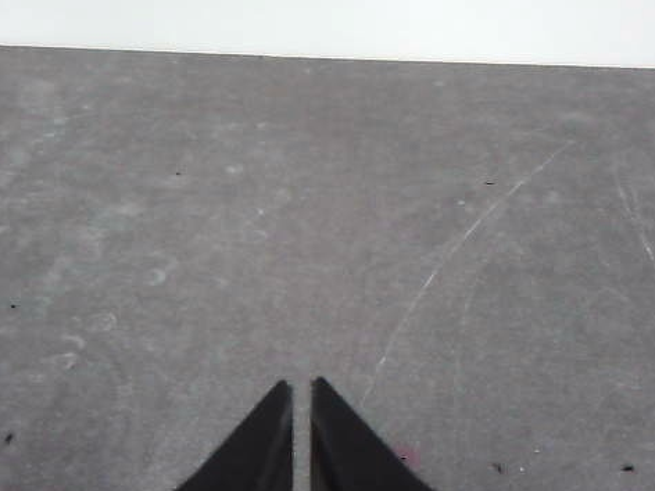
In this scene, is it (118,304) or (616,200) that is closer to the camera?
(118,304)

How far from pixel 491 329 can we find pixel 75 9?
0.574m

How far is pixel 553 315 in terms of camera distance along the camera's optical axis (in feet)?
1.110

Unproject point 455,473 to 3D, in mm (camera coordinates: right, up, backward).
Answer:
(51, -90, -250)

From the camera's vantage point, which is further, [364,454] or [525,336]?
[525,336]

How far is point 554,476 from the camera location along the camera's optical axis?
253 mm

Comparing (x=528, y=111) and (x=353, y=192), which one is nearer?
(x=353, y=192)

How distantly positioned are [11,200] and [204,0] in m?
0.356

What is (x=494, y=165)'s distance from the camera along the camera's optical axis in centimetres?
49.1

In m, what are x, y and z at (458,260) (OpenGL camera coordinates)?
(0.078, -0.009, -0.377)

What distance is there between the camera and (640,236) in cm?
41.3

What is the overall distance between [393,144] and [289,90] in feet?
0.482

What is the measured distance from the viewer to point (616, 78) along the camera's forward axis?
686mm

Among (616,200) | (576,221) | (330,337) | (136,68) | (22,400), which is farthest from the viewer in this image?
(136,68)

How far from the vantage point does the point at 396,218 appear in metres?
0.414

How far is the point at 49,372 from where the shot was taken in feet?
0.916

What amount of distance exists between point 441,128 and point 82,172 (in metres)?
0.298

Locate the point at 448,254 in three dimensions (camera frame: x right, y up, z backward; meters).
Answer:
(0.073, -0.005, -0.382)

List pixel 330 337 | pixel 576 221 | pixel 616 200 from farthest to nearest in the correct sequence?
pixel 616 200 > pixel 576 221 > pixel 330 337

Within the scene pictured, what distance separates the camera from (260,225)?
39.8 centimetres

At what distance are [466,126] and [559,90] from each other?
0.154m

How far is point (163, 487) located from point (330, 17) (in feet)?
1.827

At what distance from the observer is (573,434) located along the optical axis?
0.891 feet
